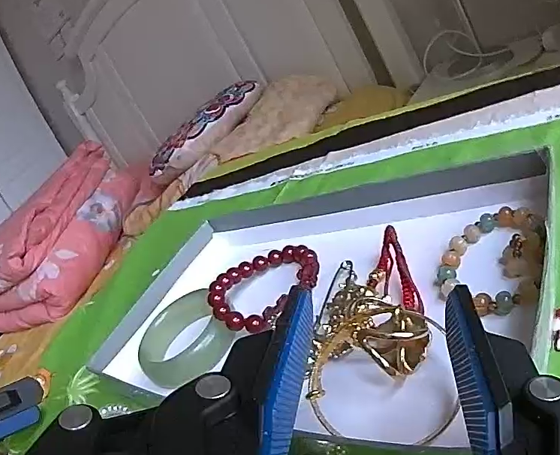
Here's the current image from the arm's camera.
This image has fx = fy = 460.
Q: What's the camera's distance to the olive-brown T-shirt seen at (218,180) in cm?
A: No olive-brown T-shirt in this image.
Q: What distance separates the shallow white tray seen at (375,195) from the camera in cm?
A: Around 29 cm.
